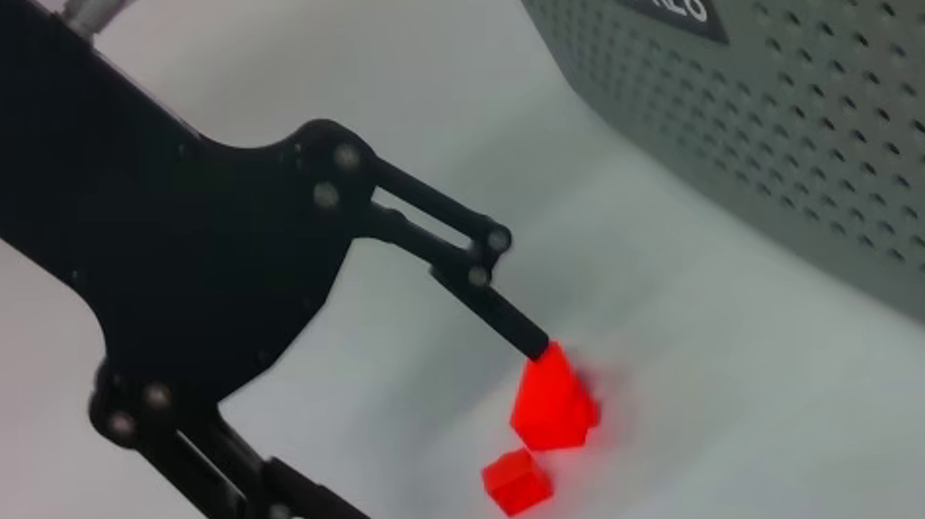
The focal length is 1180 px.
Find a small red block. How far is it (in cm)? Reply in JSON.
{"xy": [514, 480], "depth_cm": 33.9}
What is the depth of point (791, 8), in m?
0.252
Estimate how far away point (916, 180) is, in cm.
26.2
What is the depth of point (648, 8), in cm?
31.0
